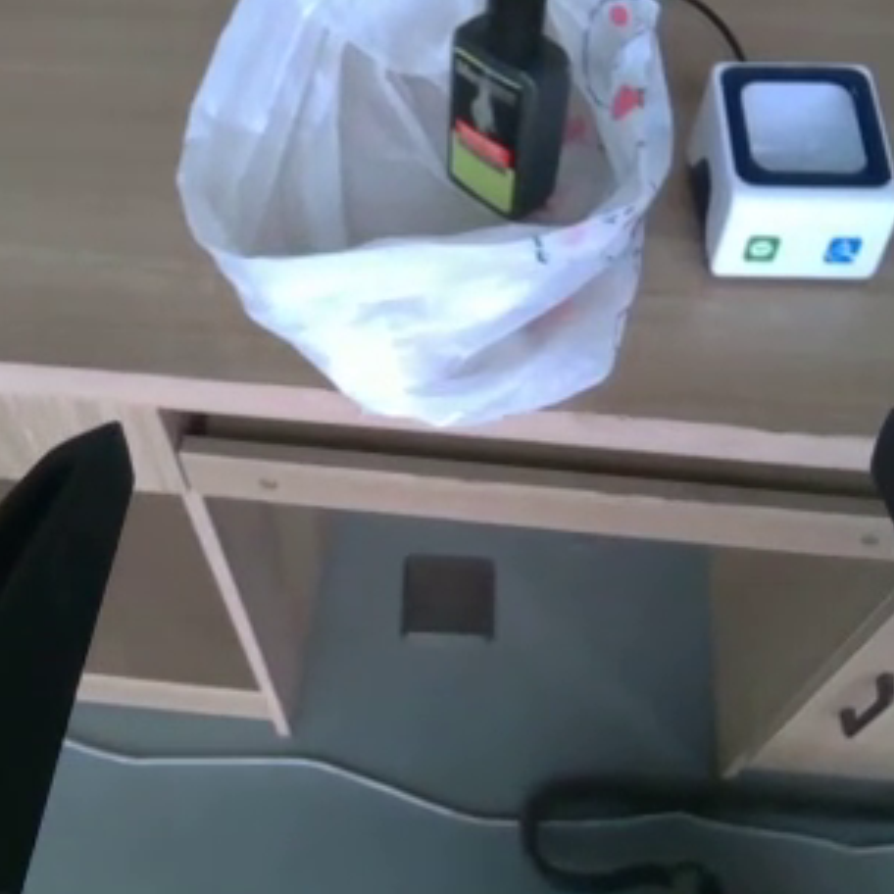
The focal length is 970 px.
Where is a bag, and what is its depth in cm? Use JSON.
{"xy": [451, 310], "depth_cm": 45.6}
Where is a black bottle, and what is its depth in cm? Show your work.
Position in the image: (510, 63)
Opposite edges: (454, 86), (566, 91)
Apparent size = √((566 - 454)² + (91 - 86)²) = 112 px
Actual size ≈ 6.2 cm
Depth = focal length × actual size / apparent size = 970 × 6.2 / 112 = 53.7 cm
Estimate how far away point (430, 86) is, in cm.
62.9
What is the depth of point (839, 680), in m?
0.807
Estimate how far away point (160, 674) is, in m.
1.041
